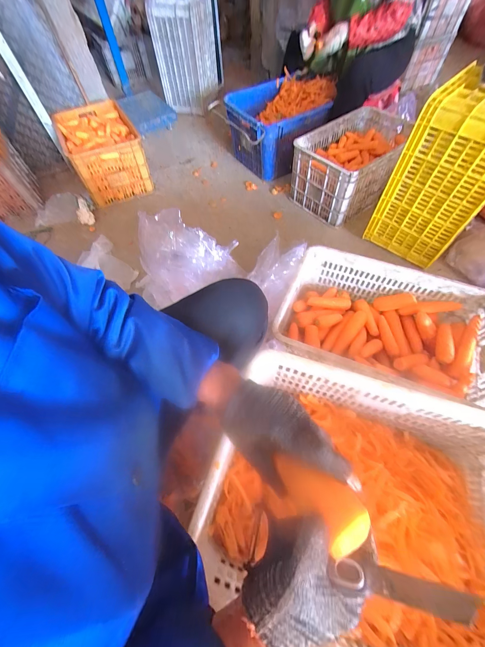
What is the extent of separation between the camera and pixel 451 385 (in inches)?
26.36

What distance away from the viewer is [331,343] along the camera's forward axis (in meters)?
0.80

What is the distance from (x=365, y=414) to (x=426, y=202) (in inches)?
30.72

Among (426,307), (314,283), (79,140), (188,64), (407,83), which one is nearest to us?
(426,307)

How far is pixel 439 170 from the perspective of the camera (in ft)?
2.68

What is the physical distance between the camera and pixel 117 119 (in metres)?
1.46

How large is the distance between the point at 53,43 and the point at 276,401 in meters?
2.22

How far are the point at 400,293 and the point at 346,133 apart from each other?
38.25 inches

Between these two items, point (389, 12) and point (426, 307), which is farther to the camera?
point (389, 12)

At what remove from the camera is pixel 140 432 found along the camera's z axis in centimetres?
27.9

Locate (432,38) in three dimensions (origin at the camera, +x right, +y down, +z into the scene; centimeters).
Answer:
(118.0, -177.5, 159.5)

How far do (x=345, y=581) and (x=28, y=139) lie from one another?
2.28 metres

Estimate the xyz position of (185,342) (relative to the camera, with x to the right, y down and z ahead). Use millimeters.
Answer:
(-76, 25, 343)

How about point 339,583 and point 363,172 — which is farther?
point 363,172

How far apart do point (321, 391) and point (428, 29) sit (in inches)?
89.57

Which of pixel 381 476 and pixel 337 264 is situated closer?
pixel 381 476

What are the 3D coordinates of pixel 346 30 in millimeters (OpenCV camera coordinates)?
(429, -1215, 1062)

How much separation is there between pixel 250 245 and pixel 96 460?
1.09 m

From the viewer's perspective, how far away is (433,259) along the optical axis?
1.03 metres

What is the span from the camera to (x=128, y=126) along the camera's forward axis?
54.86 inches

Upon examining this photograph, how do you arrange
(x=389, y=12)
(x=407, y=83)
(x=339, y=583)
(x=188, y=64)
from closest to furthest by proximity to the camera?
(x=339, y=583) < (x=389, y=12) < (x=407, y=83) < (x=188, y=64)

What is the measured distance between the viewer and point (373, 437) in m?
0.64

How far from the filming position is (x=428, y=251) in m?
1.02
